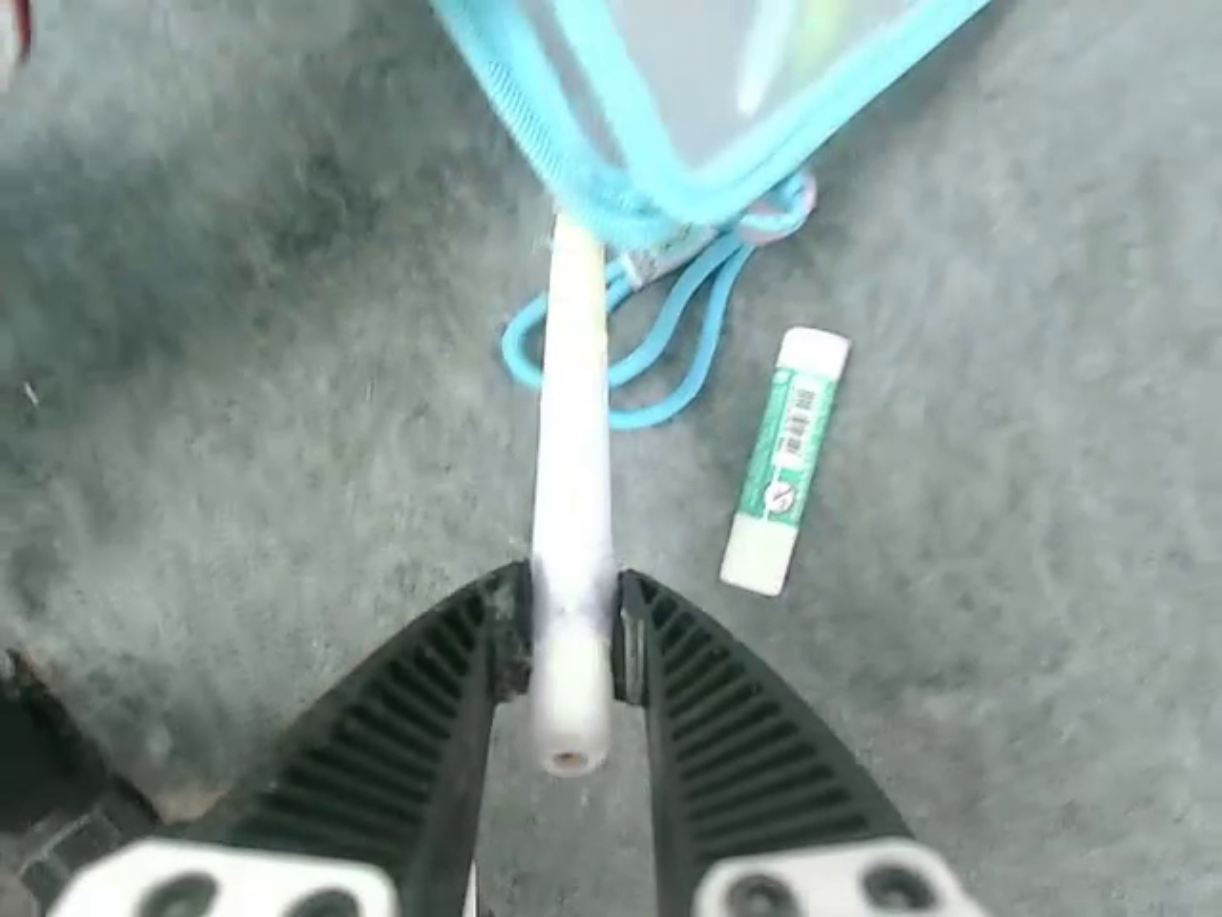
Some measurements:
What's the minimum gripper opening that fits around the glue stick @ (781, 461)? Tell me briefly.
Something like 0.8 inches.
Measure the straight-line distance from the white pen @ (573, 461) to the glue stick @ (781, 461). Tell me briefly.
About 4.9 inches apart.
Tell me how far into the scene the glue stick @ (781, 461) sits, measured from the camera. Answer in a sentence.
It's 10.4 inches away.
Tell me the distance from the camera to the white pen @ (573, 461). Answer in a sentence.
That's 6.1 inches.
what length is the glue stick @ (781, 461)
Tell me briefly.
Probably 3.3 inches.
